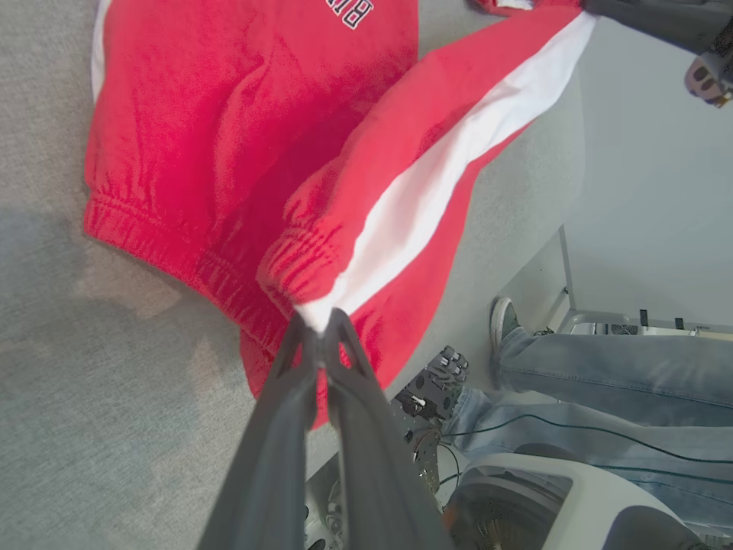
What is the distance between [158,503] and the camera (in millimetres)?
175

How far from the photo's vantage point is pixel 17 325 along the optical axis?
129 millimetres

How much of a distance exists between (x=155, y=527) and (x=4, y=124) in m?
0.197

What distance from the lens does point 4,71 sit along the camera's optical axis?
12.7cm

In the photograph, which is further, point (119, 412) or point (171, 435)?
point (171, 435)

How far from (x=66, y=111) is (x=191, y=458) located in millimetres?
176

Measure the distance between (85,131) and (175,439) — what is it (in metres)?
0.151

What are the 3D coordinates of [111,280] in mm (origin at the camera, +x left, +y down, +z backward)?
(113, 2, -155)

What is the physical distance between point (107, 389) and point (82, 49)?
0.486 ft

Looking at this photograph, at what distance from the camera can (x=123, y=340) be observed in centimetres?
15.8

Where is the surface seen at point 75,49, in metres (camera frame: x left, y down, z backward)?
(0.122, -0.095, -0.145)

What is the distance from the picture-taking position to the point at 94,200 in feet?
0.466

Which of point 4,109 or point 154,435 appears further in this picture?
point 154,435

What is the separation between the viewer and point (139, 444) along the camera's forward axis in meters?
0.166

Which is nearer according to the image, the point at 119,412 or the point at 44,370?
the point at 44,370

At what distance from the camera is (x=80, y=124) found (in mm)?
146

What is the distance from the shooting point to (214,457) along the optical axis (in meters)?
0.199

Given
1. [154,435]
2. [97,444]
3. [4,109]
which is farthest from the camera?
[154,435]

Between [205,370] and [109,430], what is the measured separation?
0.169 ft

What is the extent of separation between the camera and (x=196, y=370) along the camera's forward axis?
187 millimetres

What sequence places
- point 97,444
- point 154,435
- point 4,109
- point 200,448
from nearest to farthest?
point 4,109
point 97,444
point 154,435
point 200,448

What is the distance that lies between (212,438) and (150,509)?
4.4cm

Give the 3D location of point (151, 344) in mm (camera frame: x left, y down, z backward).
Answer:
(103, 33, -168)
